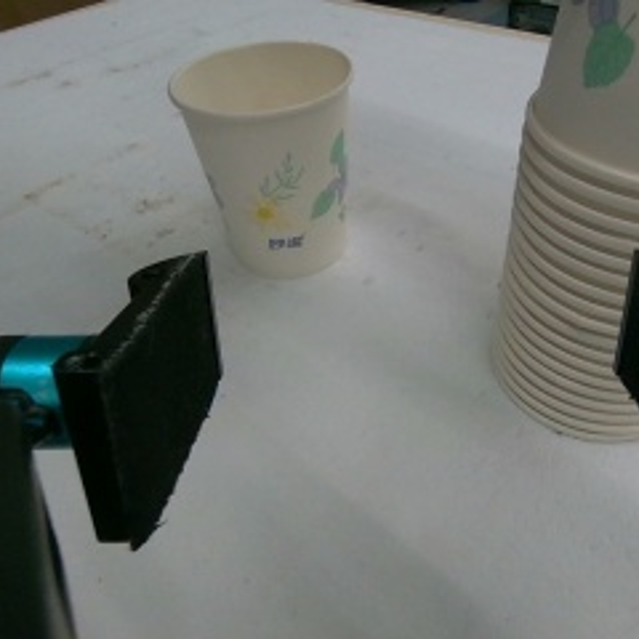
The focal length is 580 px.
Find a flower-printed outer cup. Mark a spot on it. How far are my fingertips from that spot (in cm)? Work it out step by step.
Where the fingertips would meet: at (418, 352), depth ≈ 11.2 cm
Flower-printed outer cup: at (262, 97), depth ≈ 25.5 cm
Forward = object depth - fingertip depth = 25.5 - 11.2 = 14.3 cm
Right of the fingertips ≈ -5.8 cm
Down from the fingertips ≈ -10.4 cm
Total distance = √(forward² + right² + down²) = √(14.3² + (-5.8)² + (-10.4)²) = 18.6 cm
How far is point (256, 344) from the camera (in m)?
0.228
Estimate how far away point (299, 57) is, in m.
0.246
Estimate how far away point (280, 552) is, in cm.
16.7
